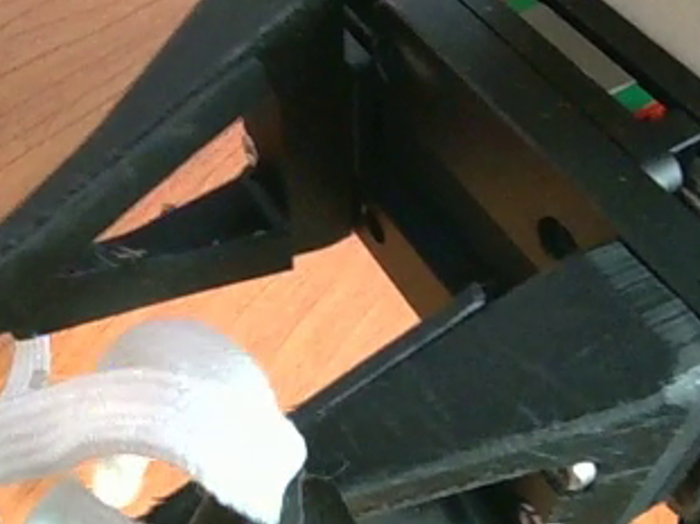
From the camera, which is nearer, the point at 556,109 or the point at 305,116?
the point at 556,109

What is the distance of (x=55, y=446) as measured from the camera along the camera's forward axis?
10.8 centimetres

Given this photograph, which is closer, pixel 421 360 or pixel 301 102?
pixel 421 360

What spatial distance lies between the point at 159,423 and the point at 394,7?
0.214ft

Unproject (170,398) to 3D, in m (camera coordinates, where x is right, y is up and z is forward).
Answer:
(-0.021, -0.016, 0.103)

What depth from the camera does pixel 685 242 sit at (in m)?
0.101

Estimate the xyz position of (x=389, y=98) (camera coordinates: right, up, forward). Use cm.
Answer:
(0.6, 2.6, 13.8)

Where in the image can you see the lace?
[147,423]

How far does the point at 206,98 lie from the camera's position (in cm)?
12.9

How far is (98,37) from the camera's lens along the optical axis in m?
0.270

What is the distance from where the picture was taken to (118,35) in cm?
27.6

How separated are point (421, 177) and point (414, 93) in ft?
0.090

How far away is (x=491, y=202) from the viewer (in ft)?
0.411

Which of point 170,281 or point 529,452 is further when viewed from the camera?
point 170,281

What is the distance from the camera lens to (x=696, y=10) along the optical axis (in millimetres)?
108

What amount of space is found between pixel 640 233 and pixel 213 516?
0.183ft

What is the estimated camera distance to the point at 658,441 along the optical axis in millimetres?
104
